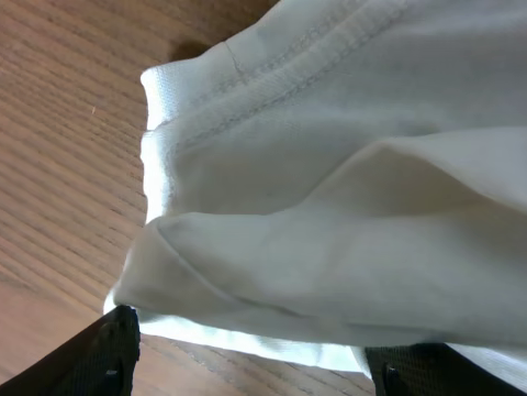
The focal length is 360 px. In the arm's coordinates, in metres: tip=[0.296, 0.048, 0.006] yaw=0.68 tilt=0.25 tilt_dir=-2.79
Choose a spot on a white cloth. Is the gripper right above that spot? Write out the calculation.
White cloth: at (372, 139)
Going straight down, the gripper lands at: (261, 283)
Error right in the picture ~ 0.026 m
Error up in the picture ~ 0.050 m
Picture right, in the arm's axes = (cos(yaw), sin(yaw)) = (cos(0.68), sin(0.68)) = (0.778, 0.629)
Picture up, in the arm's axes = (-sin(yaw), cos(yaw)) = (-0.629, 0.778)
Move = error right * picture right + error up * picture up = 0.026 * (0.778, 0.629) + 0.050 * (-0.629, 0.778) = (-0.011, 0.055) m
Target = tip + move = (0.296, 0.048) + (-0.011, 0.055) = (0.285, 0.103) m
Distance to move = sqrt((-0.011)**2 + 0.055**2) = 0.056 m
Lined up (within 0.02 m)? 0.056 >= 0.02, so no
